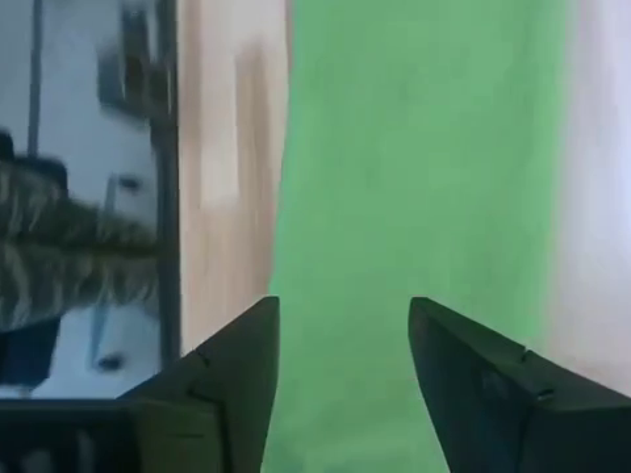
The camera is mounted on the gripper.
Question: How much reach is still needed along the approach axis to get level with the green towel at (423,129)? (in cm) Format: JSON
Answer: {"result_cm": 16.1}

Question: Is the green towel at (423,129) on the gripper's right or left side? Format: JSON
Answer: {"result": "right"}

